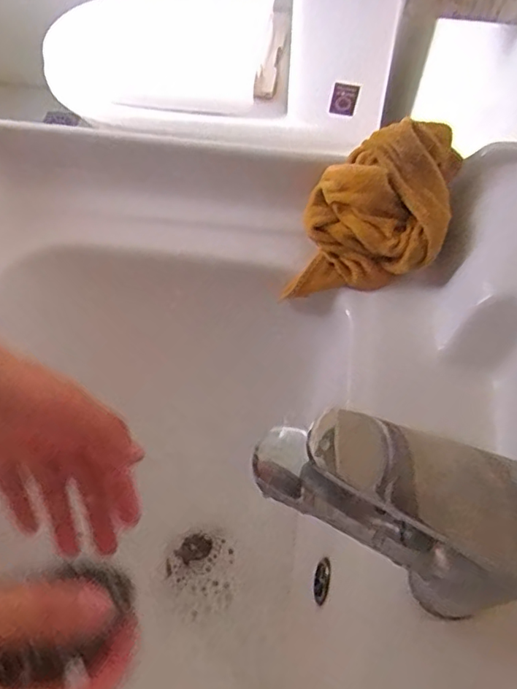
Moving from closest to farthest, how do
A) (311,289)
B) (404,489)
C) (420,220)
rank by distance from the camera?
1. (404,489)
2. (420,220)
3. (311,289)

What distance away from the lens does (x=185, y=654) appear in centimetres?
38.4

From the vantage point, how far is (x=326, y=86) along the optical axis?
987 millimetres

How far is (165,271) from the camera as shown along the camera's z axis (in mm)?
459

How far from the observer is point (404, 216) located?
1.272ft

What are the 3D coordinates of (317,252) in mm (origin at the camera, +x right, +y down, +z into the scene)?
(45, -71, 427)

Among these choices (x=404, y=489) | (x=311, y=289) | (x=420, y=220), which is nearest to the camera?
(x=404, y=489)

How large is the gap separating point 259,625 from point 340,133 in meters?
0.870

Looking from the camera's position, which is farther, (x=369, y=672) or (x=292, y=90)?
(x=292, y=90)

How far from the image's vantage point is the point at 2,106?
163.6 cm

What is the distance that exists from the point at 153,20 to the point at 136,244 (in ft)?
4.082

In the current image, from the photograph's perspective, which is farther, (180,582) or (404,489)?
(180,582)

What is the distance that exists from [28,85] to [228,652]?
1709 mm

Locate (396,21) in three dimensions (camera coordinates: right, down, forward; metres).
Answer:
(0.207, -0.485, 0.830)

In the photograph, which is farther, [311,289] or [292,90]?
[292,90]

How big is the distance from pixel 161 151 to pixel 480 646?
1.340ft

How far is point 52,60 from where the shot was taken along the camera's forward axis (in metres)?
1.560

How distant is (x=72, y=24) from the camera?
1538mm

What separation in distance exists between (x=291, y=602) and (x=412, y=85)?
3.042 ft

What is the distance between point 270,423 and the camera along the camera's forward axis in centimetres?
45.7

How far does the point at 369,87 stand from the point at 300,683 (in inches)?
35.97

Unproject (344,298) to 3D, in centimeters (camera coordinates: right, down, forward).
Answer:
(6.6, -3.5, 42.5)

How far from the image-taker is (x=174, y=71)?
1365mm
